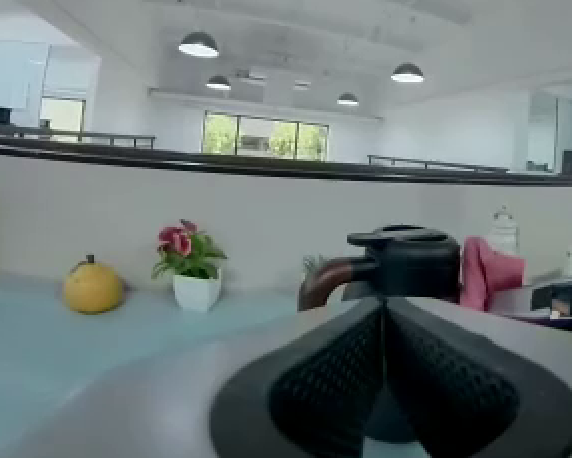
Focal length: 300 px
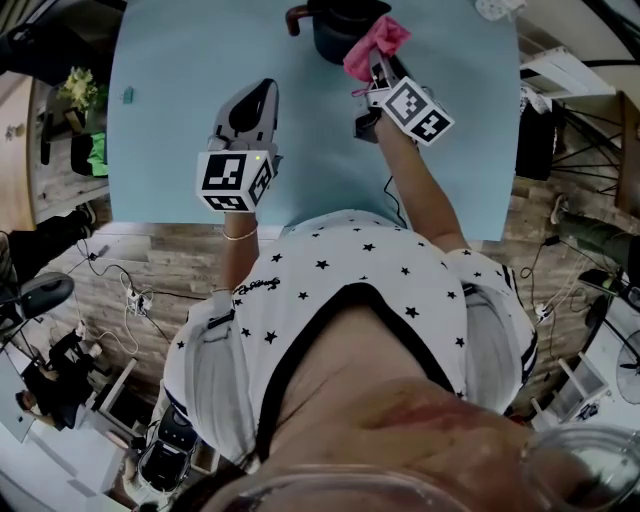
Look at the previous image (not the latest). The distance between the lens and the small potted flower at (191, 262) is 531 mm.
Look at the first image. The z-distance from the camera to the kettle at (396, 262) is 261 mm.
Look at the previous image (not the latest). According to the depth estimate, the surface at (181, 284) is 538 mm from the camera.
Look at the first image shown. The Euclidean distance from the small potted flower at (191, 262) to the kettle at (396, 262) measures 371 mm.
